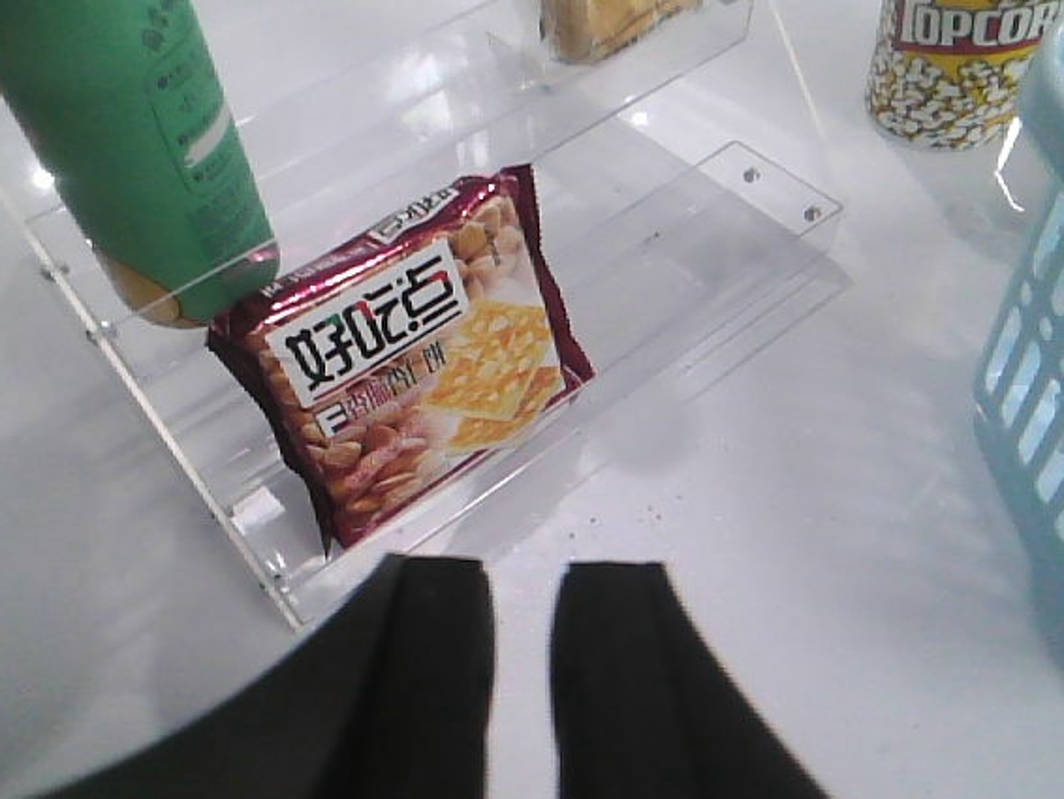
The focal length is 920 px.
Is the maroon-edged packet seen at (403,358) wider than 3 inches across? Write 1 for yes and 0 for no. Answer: 1
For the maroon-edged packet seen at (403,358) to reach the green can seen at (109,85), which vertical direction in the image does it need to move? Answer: up
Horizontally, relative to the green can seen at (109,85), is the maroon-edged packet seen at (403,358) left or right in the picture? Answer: right
